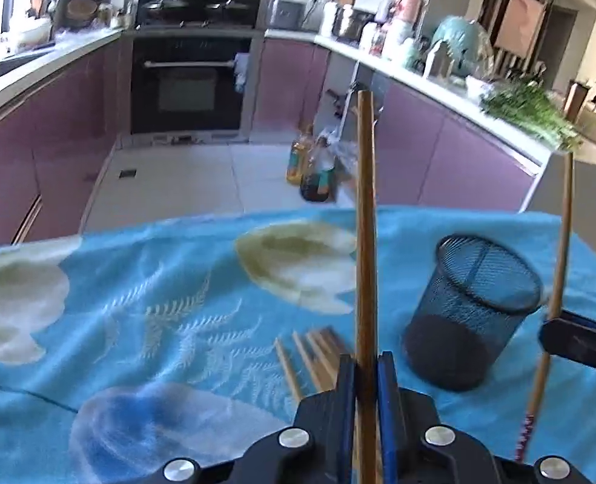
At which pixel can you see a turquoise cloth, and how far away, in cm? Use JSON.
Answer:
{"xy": [129, 339], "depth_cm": 26.2}

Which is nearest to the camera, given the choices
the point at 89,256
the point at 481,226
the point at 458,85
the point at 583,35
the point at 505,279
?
the point at 505,279

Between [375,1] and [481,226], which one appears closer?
[481,226]

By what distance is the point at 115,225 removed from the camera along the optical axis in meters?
1.591

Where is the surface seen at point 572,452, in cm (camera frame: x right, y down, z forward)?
(21.8, 17.3, 20.6)

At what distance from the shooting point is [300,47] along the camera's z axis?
2.145m

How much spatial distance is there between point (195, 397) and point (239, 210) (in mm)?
1609

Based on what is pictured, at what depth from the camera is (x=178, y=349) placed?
26.4cm

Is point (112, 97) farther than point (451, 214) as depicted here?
Yes

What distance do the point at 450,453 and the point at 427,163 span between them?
1.191m

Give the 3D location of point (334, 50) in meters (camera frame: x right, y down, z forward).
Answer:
(0.162, -1.053, 1.855)

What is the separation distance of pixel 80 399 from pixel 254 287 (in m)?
0.180

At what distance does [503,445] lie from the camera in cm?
21.7

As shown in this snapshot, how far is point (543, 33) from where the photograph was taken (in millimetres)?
2962

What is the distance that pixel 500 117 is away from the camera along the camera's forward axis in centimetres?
83.8

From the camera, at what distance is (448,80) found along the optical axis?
1285 mm

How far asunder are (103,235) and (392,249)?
1.000 ft

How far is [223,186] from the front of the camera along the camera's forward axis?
1976 millimetres
